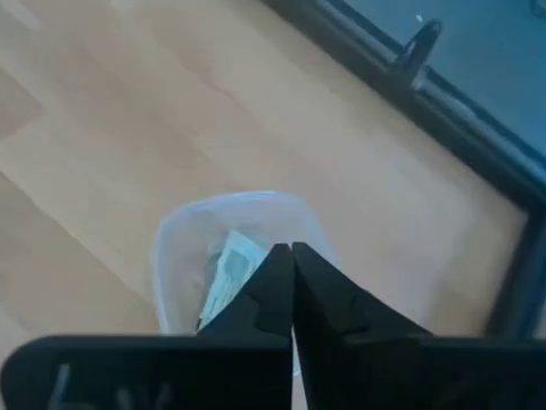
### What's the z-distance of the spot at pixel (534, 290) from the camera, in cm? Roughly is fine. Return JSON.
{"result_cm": 28}

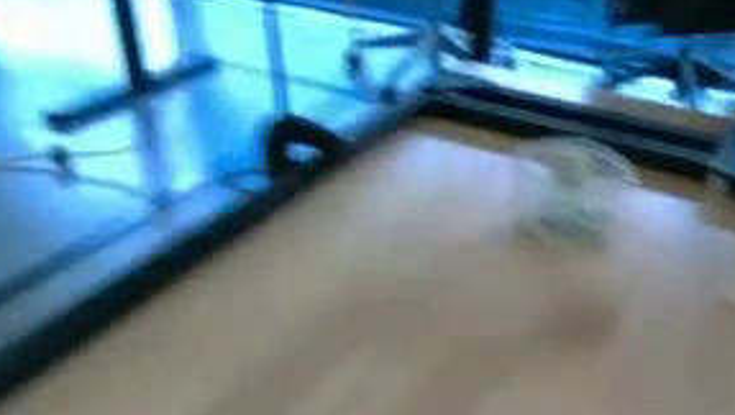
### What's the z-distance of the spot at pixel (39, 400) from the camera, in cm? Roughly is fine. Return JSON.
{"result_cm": 51}

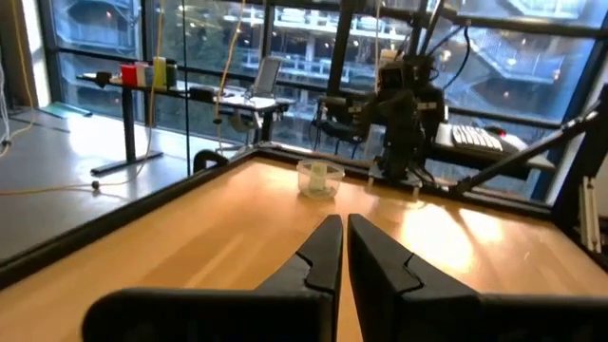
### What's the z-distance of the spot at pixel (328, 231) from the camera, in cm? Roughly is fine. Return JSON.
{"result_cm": 9}

